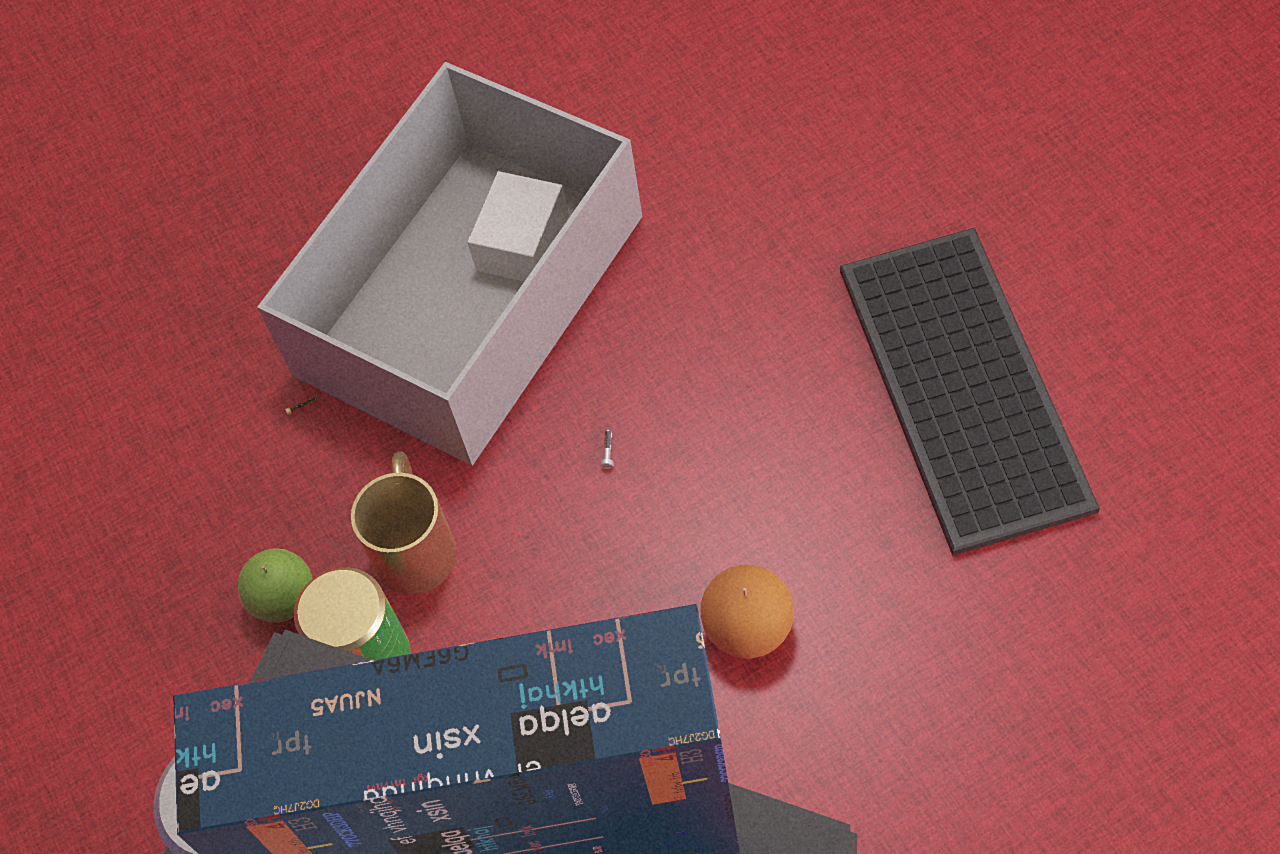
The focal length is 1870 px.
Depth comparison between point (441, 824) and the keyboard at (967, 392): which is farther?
keyboard at (967, 392)
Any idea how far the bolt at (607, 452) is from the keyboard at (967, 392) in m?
0.32
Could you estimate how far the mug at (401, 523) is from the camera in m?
1.64
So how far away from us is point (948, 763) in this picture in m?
1.50
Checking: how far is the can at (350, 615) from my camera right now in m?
1.49
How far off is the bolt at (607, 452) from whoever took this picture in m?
1.65
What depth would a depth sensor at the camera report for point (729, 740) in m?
1.52
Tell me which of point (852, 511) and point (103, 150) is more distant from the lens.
point (103, 150)
